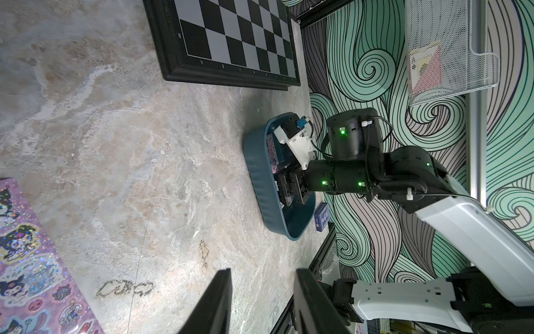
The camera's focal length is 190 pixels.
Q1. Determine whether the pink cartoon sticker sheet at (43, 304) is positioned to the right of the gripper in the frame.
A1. no

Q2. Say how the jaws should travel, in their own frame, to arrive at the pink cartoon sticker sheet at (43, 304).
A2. 19.5 centimetres to the left, then 8.5 centimetres down, then 3.5 centimetres forward

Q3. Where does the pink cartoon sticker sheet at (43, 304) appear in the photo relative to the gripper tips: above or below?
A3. below

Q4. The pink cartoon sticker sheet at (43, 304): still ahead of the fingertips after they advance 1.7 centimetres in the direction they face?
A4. yes

